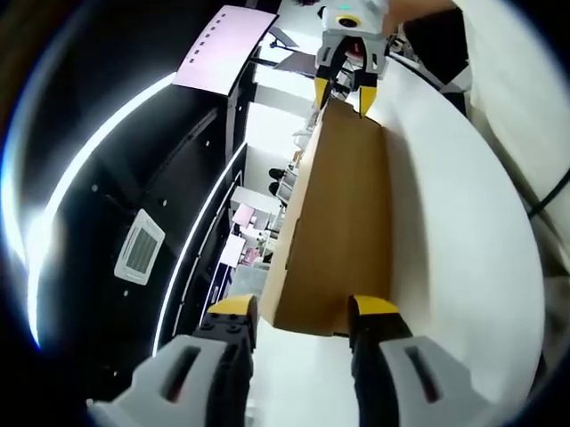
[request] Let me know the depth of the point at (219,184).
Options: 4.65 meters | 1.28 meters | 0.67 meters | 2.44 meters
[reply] 4.65 meters
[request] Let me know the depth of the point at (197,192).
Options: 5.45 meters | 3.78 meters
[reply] 3.78 meters
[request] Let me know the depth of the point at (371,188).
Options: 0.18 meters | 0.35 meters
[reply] 0.18 meters
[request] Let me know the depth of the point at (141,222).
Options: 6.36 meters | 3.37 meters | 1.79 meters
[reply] 1.79 meters
